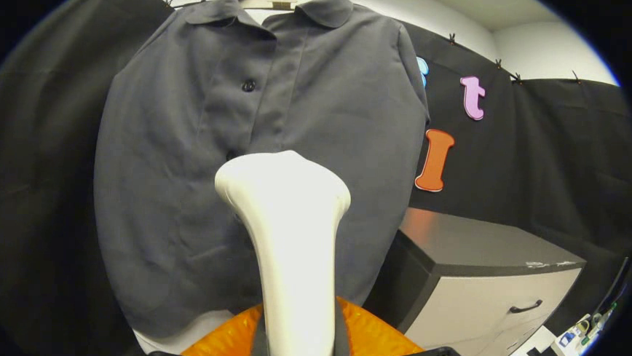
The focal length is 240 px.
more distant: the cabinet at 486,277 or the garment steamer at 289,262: The cabinet.
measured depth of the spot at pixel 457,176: 110.2 centimeters.
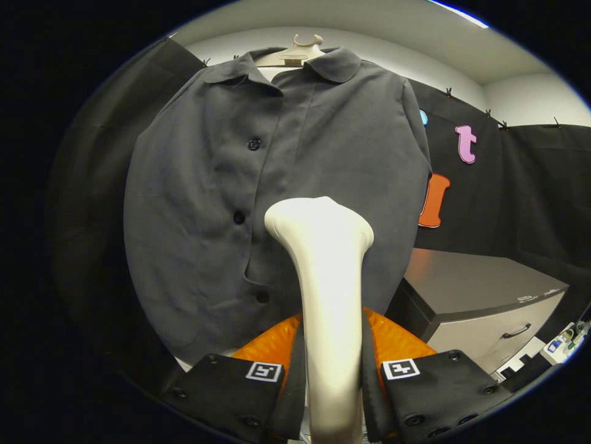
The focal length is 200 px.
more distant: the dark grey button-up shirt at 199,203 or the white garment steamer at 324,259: The dark grey button-up shirt.
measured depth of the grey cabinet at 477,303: 17.8 centimeters.
